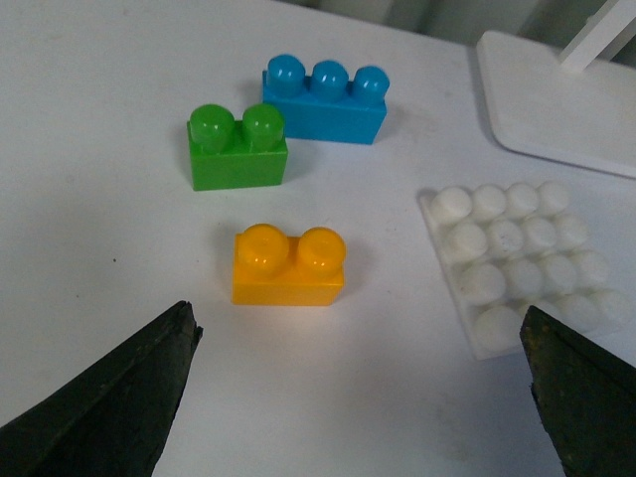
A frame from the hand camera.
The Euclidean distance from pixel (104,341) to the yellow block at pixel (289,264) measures 11.2 cm.
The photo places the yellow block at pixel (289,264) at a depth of 22.1 cm.
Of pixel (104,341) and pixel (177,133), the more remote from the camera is pixel (177,133).
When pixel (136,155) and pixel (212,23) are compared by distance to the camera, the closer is pixel (136,155).
